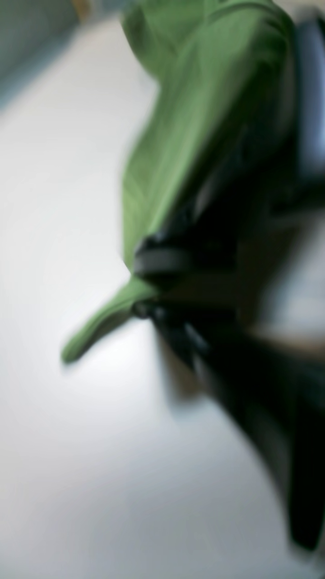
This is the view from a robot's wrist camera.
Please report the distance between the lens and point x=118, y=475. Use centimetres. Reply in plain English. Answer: Around 16.3 cm.
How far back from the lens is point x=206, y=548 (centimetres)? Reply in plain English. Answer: Around 13.3 cm.
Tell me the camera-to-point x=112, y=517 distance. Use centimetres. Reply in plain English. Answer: Maybe 15.3 cm.
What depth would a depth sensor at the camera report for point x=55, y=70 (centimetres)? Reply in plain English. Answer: I'd say 51.0 cm.
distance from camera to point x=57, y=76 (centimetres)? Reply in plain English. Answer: That's 49.4 cm.
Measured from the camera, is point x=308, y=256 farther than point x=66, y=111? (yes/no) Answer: no
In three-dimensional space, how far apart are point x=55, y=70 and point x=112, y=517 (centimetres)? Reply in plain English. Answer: 72.4 cm
